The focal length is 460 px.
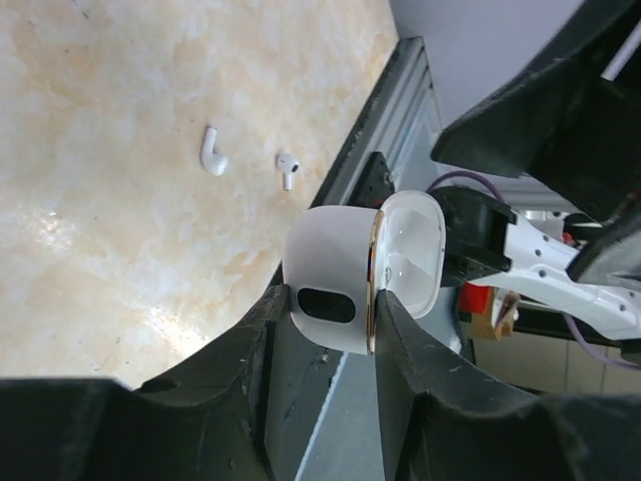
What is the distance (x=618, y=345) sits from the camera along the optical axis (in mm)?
466

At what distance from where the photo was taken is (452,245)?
1.265 feet

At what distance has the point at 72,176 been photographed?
22.8cm

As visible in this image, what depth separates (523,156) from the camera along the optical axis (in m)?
0.19

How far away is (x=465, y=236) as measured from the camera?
0.39 meters

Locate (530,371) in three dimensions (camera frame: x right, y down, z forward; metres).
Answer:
(2.030, 1.265, 4.324)

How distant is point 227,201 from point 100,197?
97 mm

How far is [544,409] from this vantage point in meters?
0.03

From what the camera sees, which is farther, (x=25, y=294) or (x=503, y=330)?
(x=503, y=330)

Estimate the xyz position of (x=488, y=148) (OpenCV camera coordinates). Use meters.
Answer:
(0.065, -0.035, 0.173)

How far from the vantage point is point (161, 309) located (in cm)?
28.3

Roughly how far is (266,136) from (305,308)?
9.63 inches

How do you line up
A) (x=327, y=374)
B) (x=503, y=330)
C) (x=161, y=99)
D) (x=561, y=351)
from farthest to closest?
(x=561, y=351) → (x=503, y=330) → (x=327, y=374) → (x=161, y=99)

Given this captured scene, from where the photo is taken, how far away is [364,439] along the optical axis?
1.803 feet

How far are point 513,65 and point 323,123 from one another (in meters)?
0.33

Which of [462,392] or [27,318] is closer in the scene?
[462,392]

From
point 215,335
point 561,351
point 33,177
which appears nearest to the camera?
point 33,177

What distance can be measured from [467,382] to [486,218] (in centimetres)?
35.1

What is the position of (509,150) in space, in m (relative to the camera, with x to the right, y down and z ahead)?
(0.076, -0.036, 0.180)

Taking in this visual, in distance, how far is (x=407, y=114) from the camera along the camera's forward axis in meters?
0.60

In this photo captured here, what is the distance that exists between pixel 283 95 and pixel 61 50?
0.18 meters

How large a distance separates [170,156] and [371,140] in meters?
0.28

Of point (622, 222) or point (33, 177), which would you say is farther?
point (33, 177)
